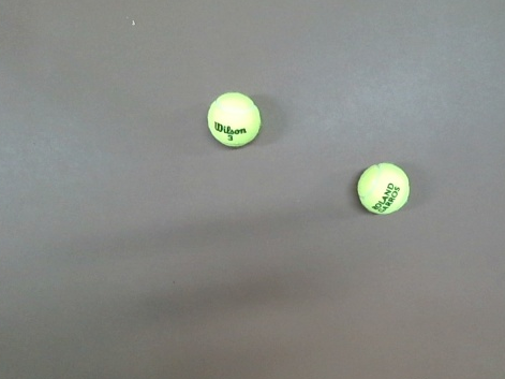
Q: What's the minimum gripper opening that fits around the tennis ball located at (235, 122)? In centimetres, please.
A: 6.5 centimetres
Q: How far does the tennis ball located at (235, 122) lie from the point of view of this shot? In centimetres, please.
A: 52.0 centimetres
